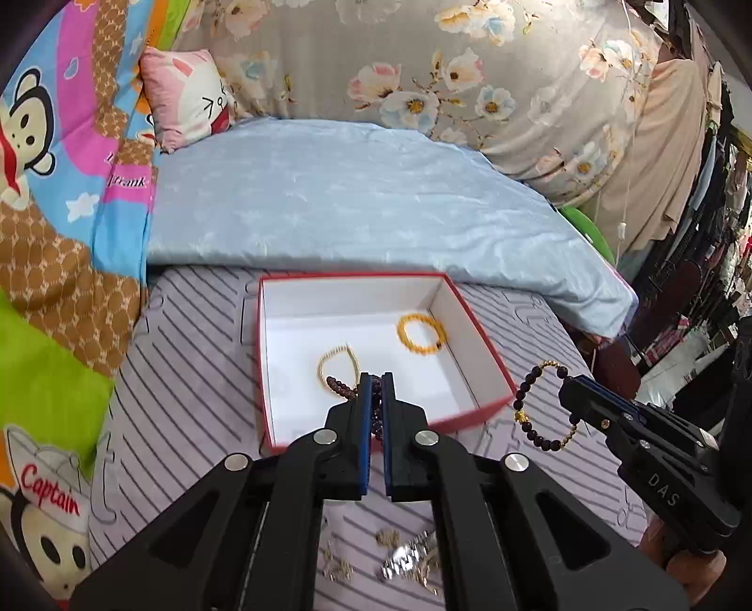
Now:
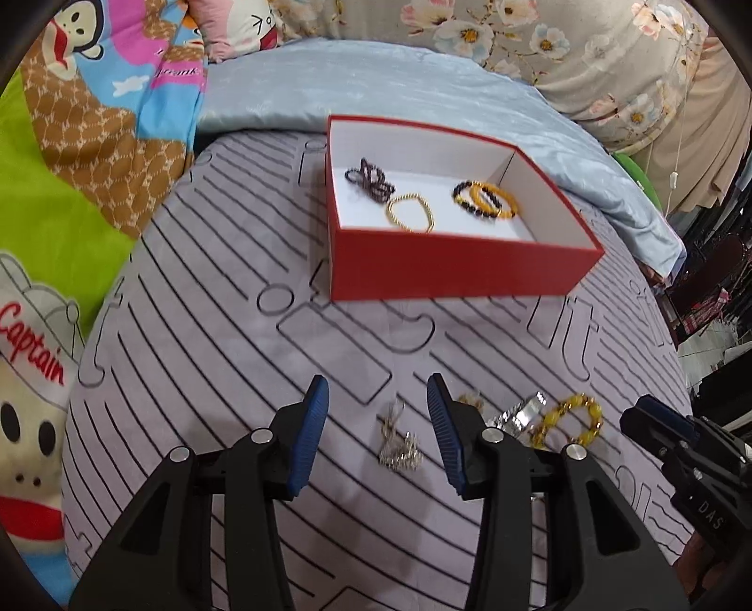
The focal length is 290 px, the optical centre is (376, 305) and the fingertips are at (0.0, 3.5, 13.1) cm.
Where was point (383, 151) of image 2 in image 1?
[314, 301]
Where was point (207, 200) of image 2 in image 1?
[165, 361]
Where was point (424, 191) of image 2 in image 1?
[352, 339]
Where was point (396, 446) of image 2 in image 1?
[334, 566]
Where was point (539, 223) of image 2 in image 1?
[463, 355]
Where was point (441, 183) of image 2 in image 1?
[370, 322]
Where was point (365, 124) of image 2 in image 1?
[295, 281]
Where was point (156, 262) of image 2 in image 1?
[134, 424]
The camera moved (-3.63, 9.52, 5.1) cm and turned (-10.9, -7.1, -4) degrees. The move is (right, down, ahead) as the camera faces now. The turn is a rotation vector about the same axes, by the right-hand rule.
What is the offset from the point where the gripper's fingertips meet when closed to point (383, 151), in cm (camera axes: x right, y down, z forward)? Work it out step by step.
Match in image 1: (314, 301)
Lens distortion: too large to triangulate
Depth by eye ≈ 28.3 cm
Right of the camera ≈ 0.7 cm
Down from the camera ≈ -16.7 cm
Offset = (right, down, depth) - fingertips = (0.7, -16.7, 28.3) - (0.0, 3.5, 13.1) = (0.7, -20.2, 15.2) cm
Between the fingers? no
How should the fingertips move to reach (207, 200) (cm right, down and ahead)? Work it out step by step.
Match in image 1: (165, 361)
Lens distortion: too large to triangulate
Depth by eye ≈ 23.2 cm
Right of the camera ≈ -16.4 cm
Down from the camera ≈ -10.1 cm
Offset = (right, down, depth) - fingertips = (-16.4, -10.1, 23.2) - (0.0, 3.5, 13.1) = (-16.4, -13.6, 10.1) cm
Between the fingers? no
